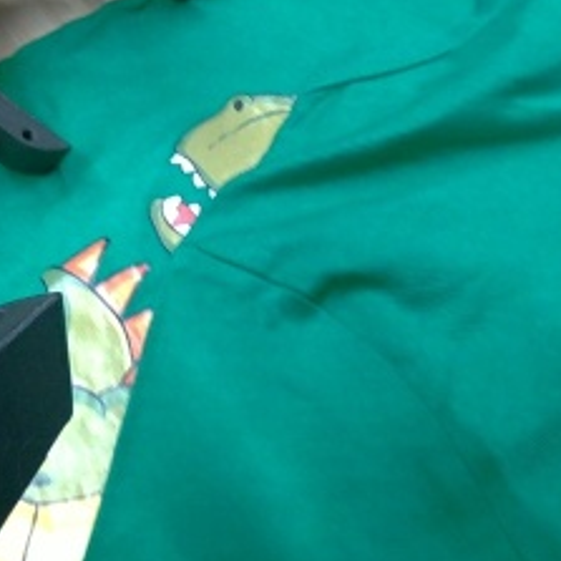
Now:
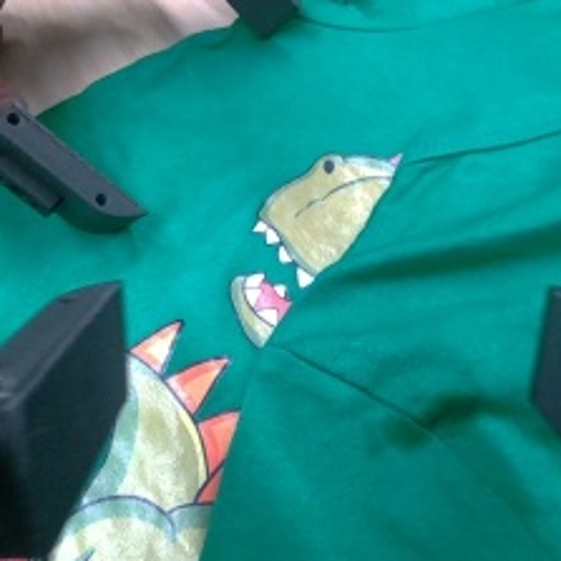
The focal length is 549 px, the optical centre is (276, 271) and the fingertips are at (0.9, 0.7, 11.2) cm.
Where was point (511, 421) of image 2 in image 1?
[387, 292]
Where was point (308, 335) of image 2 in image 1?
[214, 235]
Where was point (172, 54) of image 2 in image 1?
[96, 17]
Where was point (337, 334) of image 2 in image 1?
[238, 232]
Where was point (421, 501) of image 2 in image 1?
[311, 361]
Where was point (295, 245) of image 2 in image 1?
[208, 172]
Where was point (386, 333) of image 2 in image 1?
[280, 228]
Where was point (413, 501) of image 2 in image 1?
[305, 362]
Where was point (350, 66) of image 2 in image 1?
[258, 19]
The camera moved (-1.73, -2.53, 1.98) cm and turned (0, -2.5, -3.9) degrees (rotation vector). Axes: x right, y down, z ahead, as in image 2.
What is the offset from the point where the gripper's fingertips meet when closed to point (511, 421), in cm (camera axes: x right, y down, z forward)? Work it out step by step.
In image 1: (387, 292)
Lens distortion: small
Without the rotation = (387, 292) rotated by (0, 2.5, 3.9) degrees = (410, 301)
Shift in y = 301 - 421 = -120 px
Pixels from centre = 301 - 271 = 30 px
Depth = (focal length * move down - pixels from centre * move ahead) / shift = (549 * (-2.53) - 30 * 1.98) / (-120) = (-1388.97 - 59.4) / (-120) = -1448.37 / (-120) = 12.1 cm
Right of the camera = (x - centre x) * depth / focal length = (511 - 276) * 12.1 / 549 = 5.2 cm
Down from the camera = (y - centre y) * depth / focal length = (421 - 271) * 12.1 / 549 = 3.3 cm
Offset = (right, down, depth) - fingertips = (5.2, 3.3, 12.1) - (0.9, 0.7, 11.2) = (4.3, 2.6, 0.9) cm
Is that point where the fingertips would close? no
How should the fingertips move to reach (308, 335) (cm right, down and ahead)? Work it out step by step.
In image 1: (214, 235)
Lens distortion: small
Without the rotation = (214, 235) rotated by (0, 2.5, 3.9) degrees = (241, 232)
Shift in y = 232 - 335 = -103 px
Pixels from centre = 232 - 271 = -39 px
Depth = (focal length * move down - pixels from centre * move ahead) / shift = (549 * (-2.53) - (-39) * 1.98) / (-103) = (-1388.97 - (-77.22)) / (-103) = -1311.75 / (-103) = 12.7 cm
Right of the camera = (x - centre x) * depth / focal length = (308 - 276) * 12.7 / 549 = 0.7 cm
Down from the camera = (y - centre y) * depth / focal length = (335 - 271) * 12.7 / 549 = 1.5 cm
Offset = (right, down, depth) - fingertips = (0.7, 1.5, 12.7) - (0.9, 0.7, 11.2) = (-0.2, 0.8, 1.5) cm
Is that point where the fingertips would close? maybe
